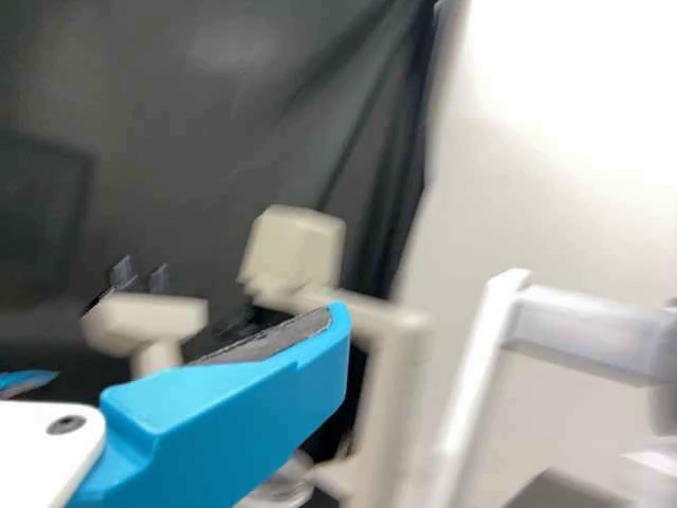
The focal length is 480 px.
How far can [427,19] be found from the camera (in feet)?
4.14

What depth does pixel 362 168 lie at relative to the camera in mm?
1269

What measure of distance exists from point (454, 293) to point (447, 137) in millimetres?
419

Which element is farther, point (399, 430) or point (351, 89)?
point (351, 89)

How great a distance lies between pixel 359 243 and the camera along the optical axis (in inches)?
51.75

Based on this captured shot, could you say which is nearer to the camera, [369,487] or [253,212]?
[369,487]

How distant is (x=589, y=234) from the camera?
3.405ft

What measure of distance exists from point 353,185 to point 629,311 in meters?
0.94

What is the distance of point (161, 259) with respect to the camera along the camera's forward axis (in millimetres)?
1014

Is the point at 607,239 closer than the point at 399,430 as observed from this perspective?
No

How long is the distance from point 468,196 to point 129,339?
0.92m

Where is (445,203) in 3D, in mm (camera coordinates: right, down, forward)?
(283, -131, 1255)

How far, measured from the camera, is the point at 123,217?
955 mm

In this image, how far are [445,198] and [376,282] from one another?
0.30 m

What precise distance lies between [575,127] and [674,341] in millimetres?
877

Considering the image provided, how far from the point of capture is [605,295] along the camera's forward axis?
100.4cm

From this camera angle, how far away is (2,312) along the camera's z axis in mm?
858

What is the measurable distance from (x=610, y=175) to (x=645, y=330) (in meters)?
0.80

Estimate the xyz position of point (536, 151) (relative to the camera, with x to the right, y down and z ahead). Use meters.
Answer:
(0.468, -0.239, 1.130)

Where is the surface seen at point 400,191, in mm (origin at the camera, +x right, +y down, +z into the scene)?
(170, -172, 1312)

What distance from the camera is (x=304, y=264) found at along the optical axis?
44.1 centimetres
